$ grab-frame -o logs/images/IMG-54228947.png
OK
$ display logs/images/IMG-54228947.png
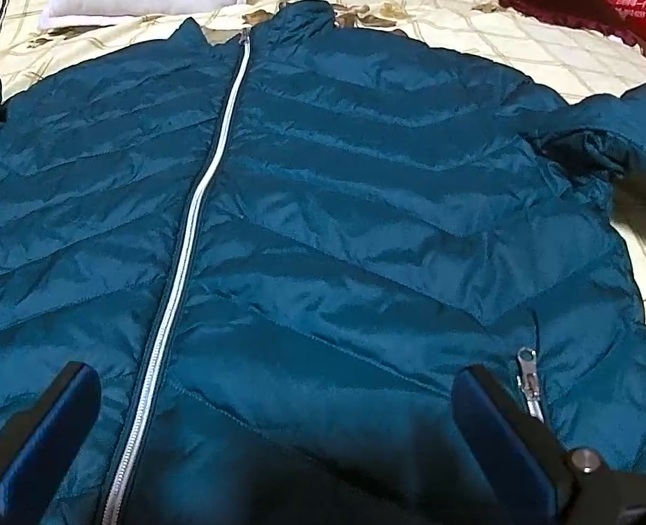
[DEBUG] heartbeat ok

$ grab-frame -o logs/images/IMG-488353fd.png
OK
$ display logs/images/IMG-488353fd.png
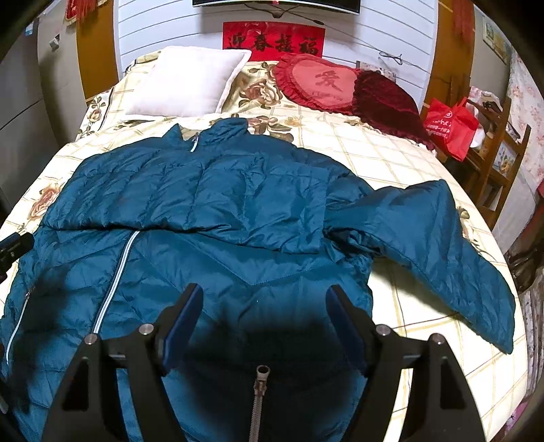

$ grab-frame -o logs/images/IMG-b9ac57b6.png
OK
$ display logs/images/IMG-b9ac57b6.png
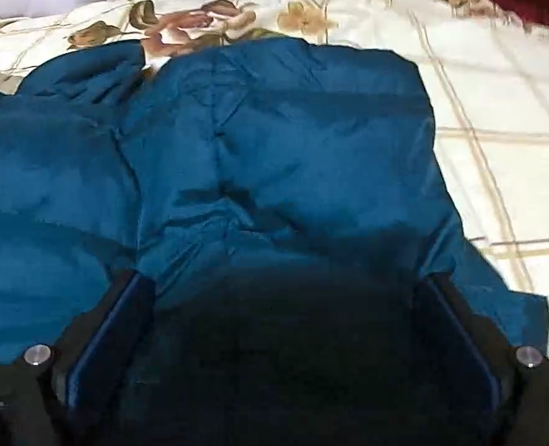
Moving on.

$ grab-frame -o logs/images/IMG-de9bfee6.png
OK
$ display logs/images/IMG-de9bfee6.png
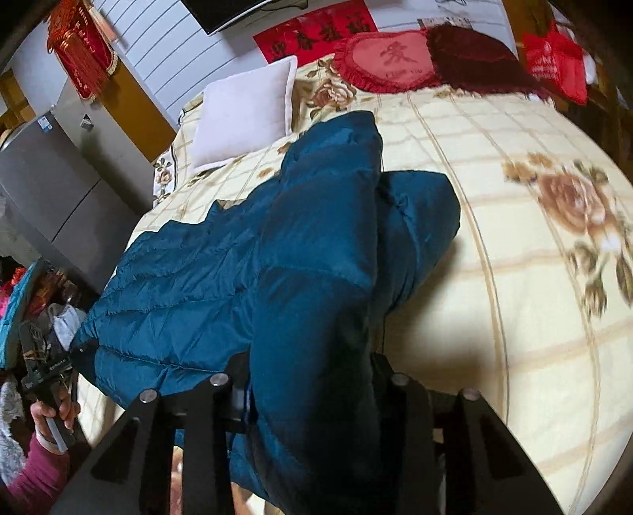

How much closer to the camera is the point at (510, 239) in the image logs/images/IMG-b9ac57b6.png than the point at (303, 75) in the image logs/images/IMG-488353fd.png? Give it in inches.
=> 20.9 inches
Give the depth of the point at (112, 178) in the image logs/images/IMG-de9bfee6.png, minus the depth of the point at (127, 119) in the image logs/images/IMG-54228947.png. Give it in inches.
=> 38.0 inches
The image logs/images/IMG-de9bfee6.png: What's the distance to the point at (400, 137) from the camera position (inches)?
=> 14.5 inches
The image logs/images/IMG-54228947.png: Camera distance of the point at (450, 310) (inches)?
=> 7.6 inches
